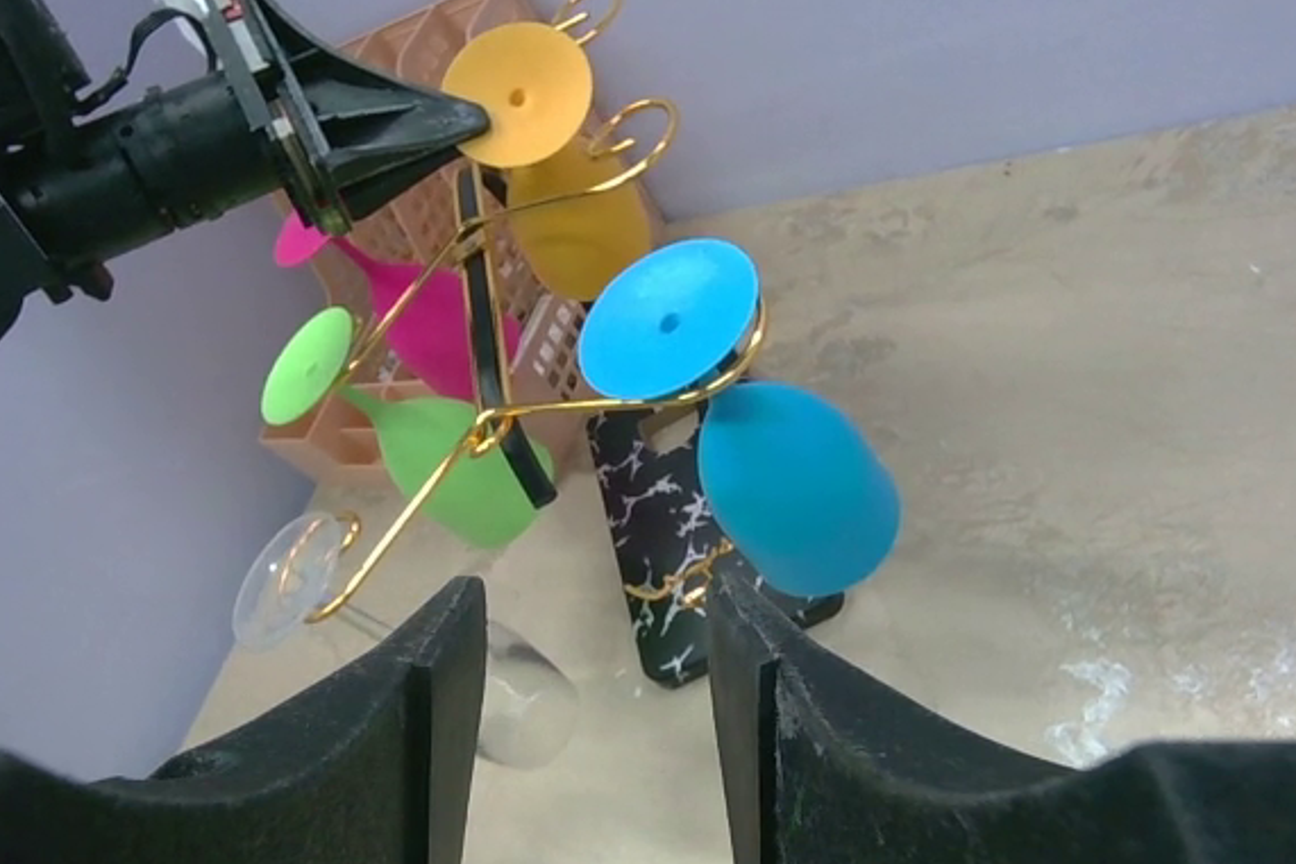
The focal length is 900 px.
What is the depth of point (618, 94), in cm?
78.3
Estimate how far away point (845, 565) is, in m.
0.413
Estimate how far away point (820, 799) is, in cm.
7.2
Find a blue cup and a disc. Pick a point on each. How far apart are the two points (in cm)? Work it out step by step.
Blue cup: pixel (800, 490), depth ≈ 38.4 cm
Disc: pixel (672, 316), depth ≈ 33.6 cm
Gap across the image ≈ 8.8 cm
Depth gap = 38.4 - 33.6 = 4.8 cm
Distance = √(gap across the image² + depth gap²) = √(8.8² + 4.8²) = 10.0 cm
